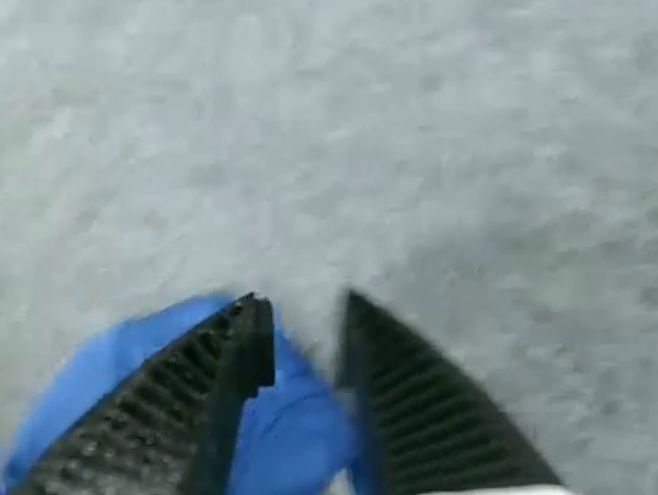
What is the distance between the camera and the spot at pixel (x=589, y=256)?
156 mm
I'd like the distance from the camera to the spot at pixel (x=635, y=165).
155 mm
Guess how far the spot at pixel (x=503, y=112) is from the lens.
161 mm
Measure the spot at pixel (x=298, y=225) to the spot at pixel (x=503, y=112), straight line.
59 mm
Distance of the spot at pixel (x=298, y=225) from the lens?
169 mm
